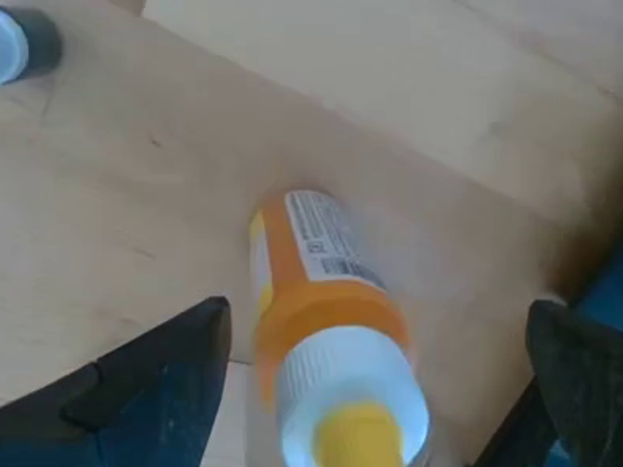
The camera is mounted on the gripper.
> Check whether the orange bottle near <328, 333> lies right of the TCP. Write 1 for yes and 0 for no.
0
